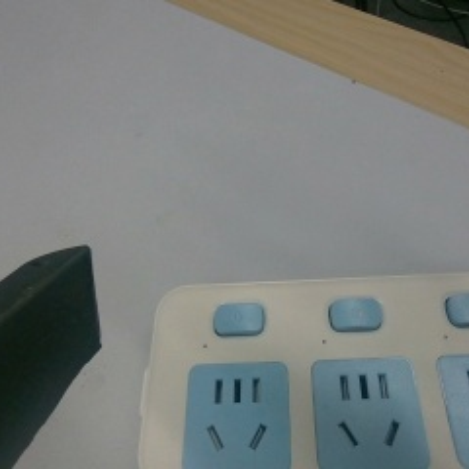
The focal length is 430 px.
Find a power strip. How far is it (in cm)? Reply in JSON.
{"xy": [313, 374], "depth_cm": 14.3}
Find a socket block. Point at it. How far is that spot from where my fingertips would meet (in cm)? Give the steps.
Where the fingertips would meet: at (298, 258), depth ~ 11.2 cm
Socket block: at (370, 434), depth ~ 13.2 cm
Ahead = object depth - fingertip depth = 13.2 - 11.2 = 2.0 cm
Right of the fingertips ~ 2.4 cm
Down from the fingertips ~ 5.6 cm
Distance = sqrt(ahead**2 + right**2 + down**2) = sqrt(2.0**2 + 2.4**2 + 5.6**2) = 6.4 cm
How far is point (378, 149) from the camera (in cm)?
23.3
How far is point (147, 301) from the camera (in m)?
0.194
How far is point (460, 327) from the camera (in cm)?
14.8
